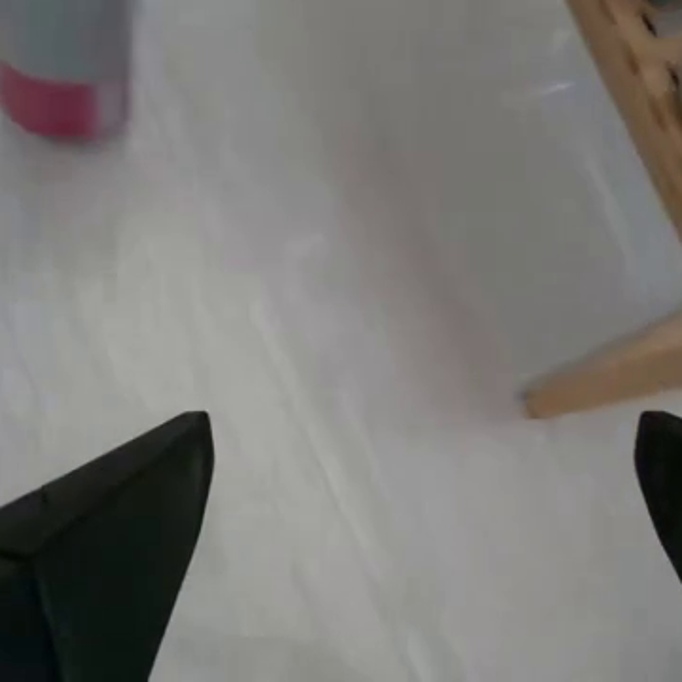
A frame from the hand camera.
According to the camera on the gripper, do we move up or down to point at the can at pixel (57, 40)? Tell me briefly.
Should be up.
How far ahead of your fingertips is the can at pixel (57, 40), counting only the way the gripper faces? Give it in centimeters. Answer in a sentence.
I'd say 19.2 centimeters.
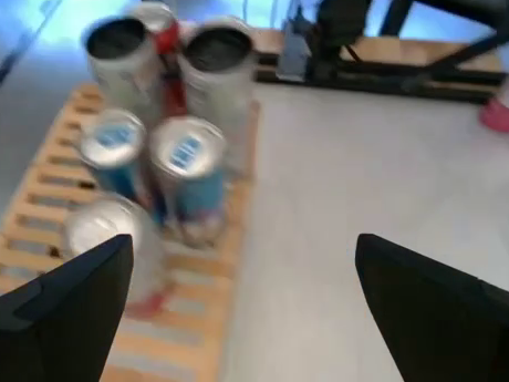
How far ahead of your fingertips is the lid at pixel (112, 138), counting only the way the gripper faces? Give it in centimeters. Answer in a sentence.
I'd say 15.5 centimeters.
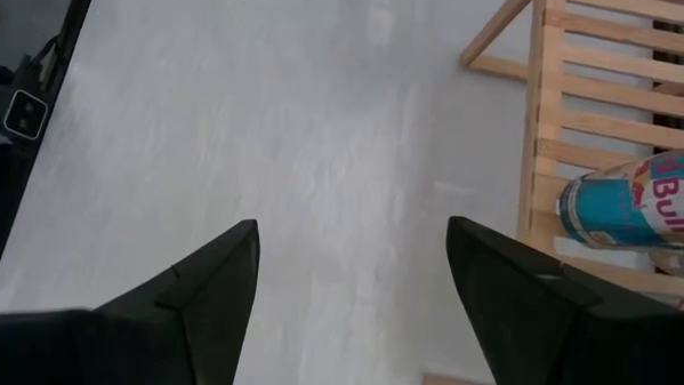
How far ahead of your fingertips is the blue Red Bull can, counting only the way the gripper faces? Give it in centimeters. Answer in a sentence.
I'd say 9.0 centimeters.
